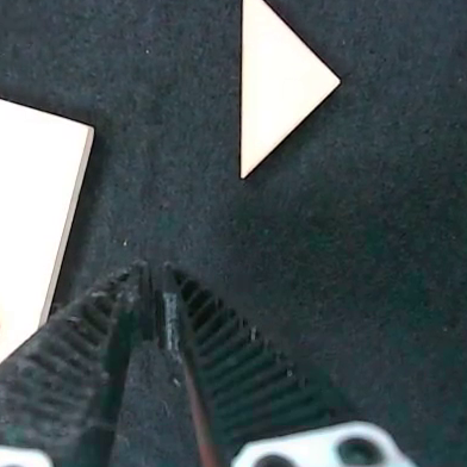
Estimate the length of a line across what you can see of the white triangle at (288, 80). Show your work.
True size ≈ 2.5 cm
Opposite edges: (241, 80), (340, 82)
Size in pixels = sqrt((340 - 241)^2 + (82 - 80)^2) = 99 px
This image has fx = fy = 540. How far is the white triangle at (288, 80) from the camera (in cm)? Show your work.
Distance = focal length * true size / size in pixels = 540 * 2.5 / 99 = 13.6 cm
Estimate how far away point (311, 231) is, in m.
0.150
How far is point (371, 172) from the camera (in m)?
0.147
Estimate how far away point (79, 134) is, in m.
0.144
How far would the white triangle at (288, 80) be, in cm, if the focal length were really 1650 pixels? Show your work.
Distance = focal length * true size / size in pixels = 1650 * 2.5 / 99 = 41.7 cm
